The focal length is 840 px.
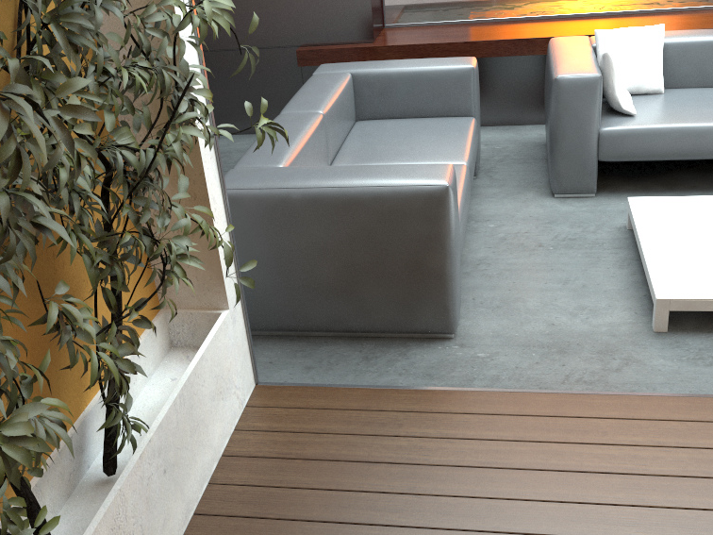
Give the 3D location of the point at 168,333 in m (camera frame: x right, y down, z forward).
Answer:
(-0.66, 0.23, 2.91)

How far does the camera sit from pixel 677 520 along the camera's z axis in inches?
91.9

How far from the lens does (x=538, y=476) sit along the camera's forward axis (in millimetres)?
2540

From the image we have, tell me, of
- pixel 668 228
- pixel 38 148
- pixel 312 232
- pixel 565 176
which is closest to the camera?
pixel 38 148

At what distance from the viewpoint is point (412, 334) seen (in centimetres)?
334

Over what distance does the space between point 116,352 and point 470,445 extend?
1260 millimetres

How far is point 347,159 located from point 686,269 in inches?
66.1

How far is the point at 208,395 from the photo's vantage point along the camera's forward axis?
266cm

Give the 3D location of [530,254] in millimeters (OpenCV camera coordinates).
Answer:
(813, -62, 3910)

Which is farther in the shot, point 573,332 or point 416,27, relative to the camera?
point 416,27

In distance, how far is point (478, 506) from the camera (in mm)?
2453

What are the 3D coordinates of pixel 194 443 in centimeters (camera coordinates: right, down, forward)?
(-49, 54, 255)

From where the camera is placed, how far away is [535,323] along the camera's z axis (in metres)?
3.36

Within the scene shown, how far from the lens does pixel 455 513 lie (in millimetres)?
2433

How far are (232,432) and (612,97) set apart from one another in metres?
2.71

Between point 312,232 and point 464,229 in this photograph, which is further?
point 464,229

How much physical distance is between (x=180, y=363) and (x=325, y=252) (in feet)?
2.32

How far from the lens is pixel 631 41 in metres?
4.58

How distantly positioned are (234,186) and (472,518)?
4.98 feet

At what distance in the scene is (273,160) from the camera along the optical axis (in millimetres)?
3395

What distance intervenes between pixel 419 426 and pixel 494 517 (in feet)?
1.60

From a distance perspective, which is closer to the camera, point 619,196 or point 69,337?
point 69,337

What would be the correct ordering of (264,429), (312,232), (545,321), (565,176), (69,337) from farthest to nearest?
1. (565,176)
2. (545,321)
3. (312,232)
4. (264,429)
5. (69,337)
